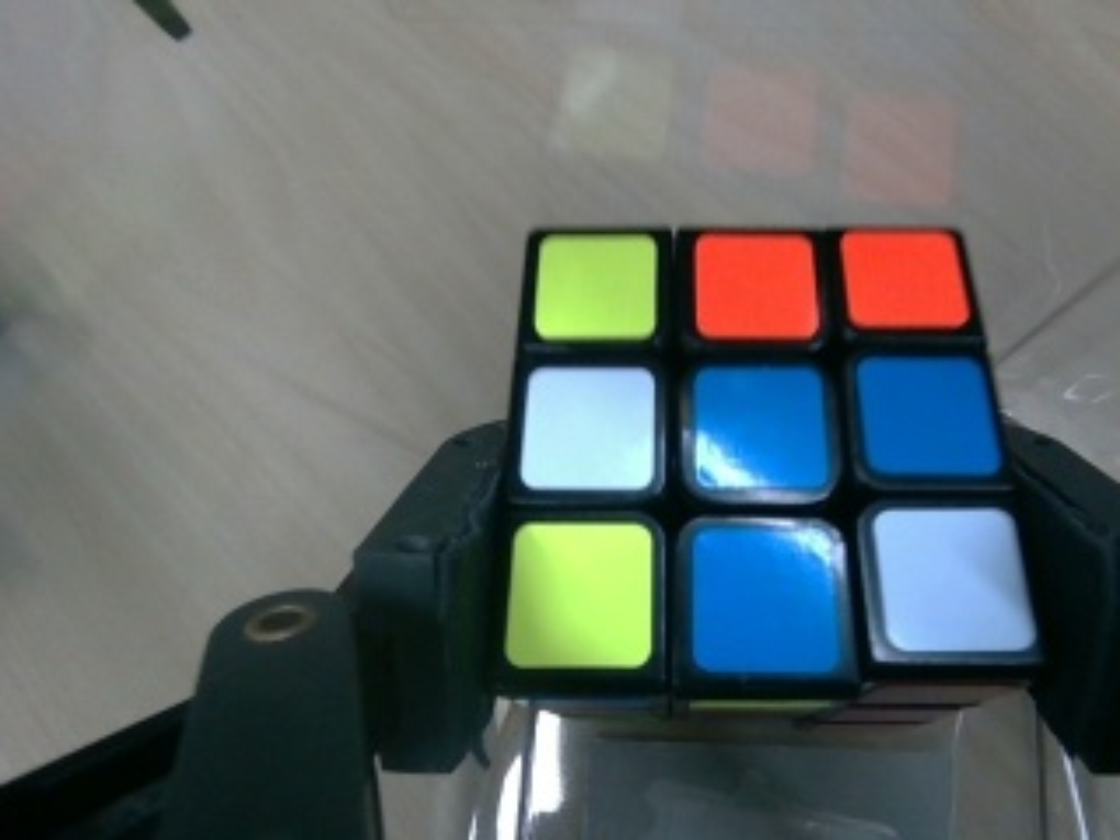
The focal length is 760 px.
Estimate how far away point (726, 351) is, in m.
0.087
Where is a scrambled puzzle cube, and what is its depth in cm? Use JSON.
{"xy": [761, 456], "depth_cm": 8.2}
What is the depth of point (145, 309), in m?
0.175
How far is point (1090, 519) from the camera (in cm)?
7.3
